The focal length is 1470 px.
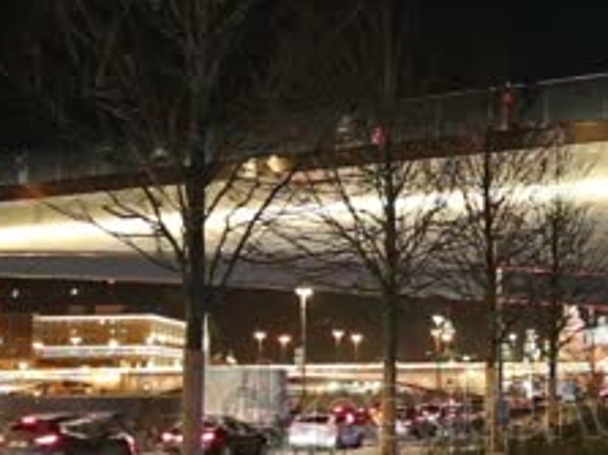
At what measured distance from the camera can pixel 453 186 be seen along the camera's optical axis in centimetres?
2079

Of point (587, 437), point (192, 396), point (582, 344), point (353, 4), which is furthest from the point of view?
point (582, 344)

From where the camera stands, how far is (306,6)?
45.0 ft

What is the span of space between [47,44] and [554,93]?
70.8ft

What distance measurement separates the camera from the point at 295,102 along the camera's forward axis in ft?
45.3

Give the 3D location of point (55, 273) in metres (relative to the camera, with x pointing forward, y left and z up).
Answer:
(59.32, 9.66, -1.83)

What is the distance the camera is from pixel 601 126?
3293cm

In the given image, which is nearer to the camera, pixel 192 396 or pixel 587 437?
pixel 192 396

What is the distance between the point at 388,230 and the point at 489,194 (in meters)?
3.17

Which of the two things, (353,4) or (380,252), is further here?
(380,252)

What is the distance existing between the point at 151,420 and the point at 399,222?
43639 millimetres

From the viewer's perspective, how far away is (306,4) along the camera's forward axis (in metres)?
13.9

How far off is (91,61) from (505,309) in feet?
44.5

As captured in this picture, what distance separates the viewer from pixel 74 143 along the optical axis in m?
13.1

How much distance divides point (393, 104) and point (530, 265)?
752 cm

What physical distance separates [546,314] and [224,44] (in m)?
14.7

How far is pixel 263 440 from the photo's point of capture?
41396mm

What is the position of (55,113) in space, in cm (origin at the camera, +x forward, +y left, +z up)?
(1252, 204, 95)

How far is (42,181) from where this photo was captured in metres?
44.3

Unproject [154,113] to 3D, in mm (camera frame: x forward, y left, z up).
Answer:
(12350, 1222, 944)

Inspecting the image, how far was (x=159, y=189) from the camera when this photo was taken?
39.9 feet

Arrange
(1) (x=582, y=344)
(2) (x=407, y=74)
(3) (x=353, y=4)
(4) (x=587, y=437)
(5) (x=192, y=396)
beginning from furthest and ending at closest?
(1) (x=582, y=344), (4) (x=587, y=437), (2) (x=407, y=74), (3) (x=353, y=4), (5) (x=192, y=396)

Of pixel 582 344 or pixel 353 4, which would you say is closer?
pixel 353 4
